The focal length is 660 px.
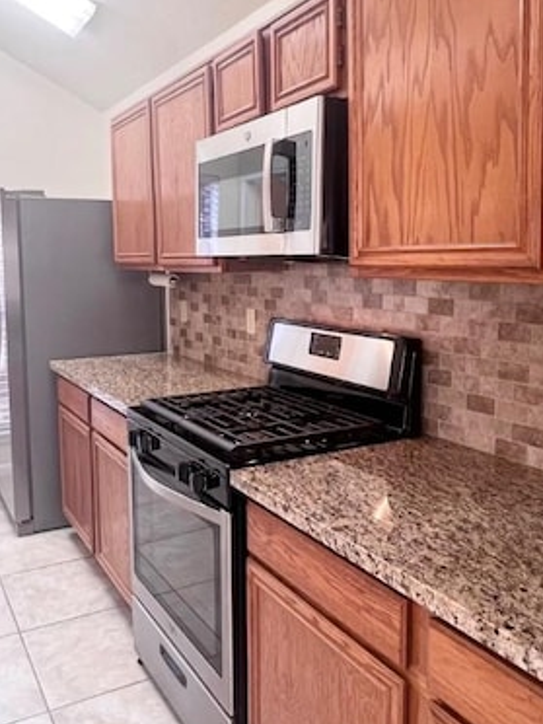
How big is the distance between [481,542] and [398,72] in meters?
1.02

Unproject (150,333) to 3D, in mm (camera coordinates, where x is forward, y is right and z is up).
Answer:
(3492, -654, 162)

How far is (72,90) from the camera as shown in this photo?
4.10 m

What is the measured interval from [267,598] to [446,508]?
47 cm

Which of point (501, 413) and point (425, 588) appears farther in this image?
point (501, 413)

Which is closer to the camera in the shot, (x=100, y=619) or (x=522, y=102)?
(x=522, y=102)

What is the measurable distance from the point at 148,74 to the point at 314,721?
3.17 m

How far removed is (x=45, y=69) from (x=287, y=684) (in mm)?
3793

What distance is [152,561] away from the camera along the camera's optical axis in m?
2.15

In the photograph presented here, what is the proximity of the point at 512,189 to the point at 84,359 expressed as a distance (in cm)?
247

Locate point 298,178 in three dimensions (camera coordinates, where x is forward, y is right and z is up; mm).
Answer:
(1772, 69, 506)

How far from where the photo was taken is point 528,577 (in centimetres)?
108

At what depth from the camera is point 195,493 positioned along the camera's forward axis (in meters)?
1.73

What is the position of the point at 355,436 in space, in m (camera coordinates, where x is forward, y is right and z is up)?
(1.82, 0.22, -0.20)

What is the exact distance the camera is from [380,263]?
159cm

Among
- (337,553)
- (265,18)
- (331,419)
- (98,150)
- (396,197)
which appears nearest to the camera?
(337,553)

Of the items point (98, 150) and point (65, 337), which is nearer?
point (65, 337)

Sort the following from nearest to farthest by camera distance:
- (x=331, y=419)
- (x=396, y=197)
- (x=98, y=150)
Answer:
(x=396, y=197) → (x=331, y=419) → (x=98, y=150)

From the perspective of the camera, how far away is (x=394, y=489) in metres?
1.47

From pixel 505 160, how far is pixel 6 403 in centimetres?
279

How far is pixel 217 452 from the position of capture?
64.9 inches

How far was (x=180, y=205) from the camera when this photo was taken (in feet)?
8.40

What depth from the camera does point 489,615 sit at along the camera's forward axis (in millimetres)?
966
